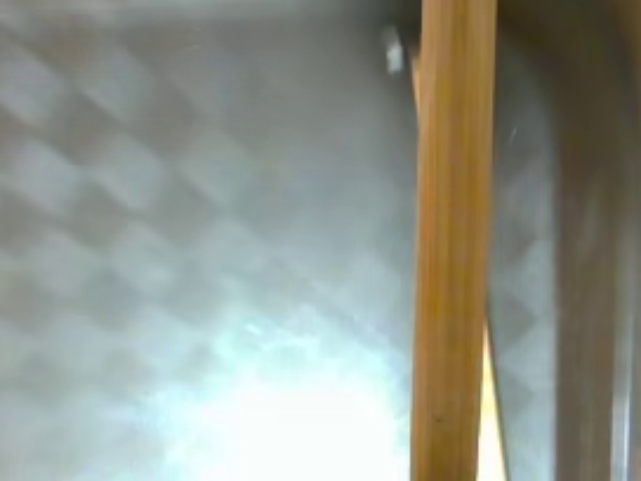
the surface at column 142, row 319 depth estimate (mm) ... 168
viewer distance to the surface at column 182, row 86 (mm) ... 154
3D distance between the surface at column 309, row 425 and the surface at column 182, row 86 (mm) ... 76
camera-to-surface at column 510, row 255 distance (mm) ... 153
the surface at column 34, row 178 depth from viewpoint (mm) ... 163
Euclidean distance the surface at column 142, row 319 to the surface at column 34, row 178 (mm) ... 35
